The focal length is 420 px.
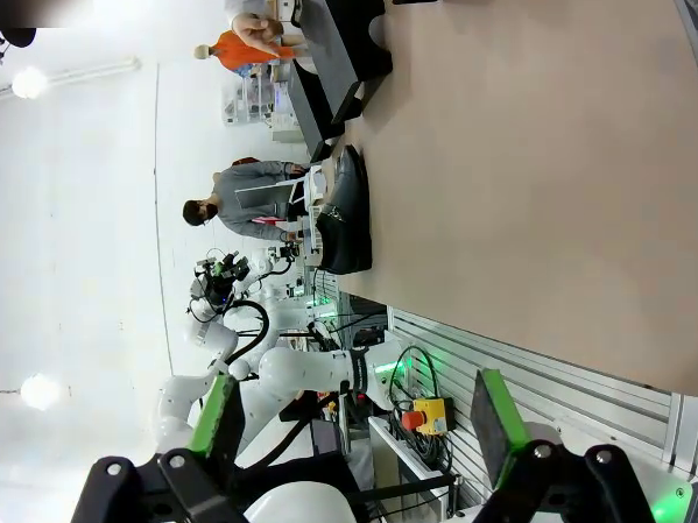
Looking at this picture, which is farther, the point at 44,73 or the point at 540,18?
the point at 44,73

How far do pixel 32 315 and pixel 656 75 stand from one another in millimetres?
5503

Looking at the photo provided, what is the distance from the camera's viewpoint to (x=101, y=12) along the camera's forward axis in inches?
134.81

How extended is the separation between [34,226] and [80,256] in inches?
28.96

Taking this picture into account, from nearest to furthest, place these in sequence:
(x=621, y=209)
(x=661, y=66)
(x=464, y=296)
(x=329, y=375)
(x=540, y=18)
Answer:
1. (x=661, y=66)
2. (x=621, y=209)
3. (x=540, y=18)
4. (x=464, y=296)
5. (x=329, y=375)

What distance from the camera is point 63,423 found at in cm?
406.6

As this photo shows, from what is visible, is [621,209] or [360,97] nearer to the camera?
[621,209]

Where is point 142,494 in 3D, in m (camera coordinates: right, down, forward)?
(-0.057, 0.065, 0.095)

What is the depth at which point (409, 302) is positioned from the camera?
664 mm

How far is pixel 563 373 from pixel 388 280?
0.368m

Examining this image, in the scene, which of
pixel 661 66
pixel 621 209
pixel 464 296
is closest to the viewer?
pixel 661 66

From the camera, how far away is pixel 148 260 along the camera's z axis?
14.771 ft

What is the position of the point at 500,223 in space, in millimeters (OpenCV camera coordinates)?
(144, -37, 383)

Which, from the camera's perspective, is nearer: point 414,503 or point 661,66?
point 661,66

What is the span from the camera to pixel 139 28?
3905mm

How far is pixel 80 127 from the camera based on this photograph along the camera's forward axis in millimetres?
4178

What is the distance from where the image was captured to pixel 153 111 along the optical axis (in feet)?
14.748

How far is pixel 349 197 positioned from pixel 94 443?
5145 millimetres

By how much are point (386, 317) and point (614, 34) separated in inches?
77.40

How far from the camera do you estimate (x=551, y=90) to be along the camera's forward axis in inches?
11.00

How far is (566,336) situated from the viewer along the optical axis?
293mm

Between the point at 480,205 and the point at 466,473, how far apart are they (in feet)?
2.014

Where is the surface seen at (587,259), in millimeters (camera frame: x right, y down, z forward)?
(169, -2, 266)
